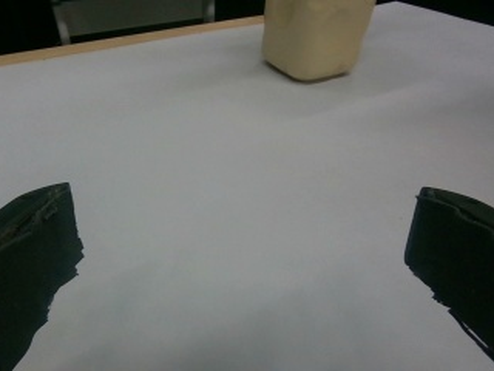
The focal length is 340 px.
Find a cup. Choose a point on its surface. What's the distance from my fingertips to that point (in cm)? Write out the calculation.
Where the fingertips would meet: pixel (238, 208), depth ≈ 11.4 cm
Cup: pixel (317, 36), depth ≈ 30.3 cm
Ahead = object depth - fingertip depth = 30.3 - 11.4 = 18.9 cm
Right of the fingertips ≈ 8.8 cm
Down from the fingertips ≈ -14.3 cm
Straight-line distance = √(ahead² + right² + down²) = √(18.9² + 8.8² + (-14.3)²) = 25.3 cm
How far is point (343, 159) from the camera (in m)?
0.24
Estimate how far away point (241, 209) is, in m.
0.20
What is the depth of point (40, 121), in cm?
27.8
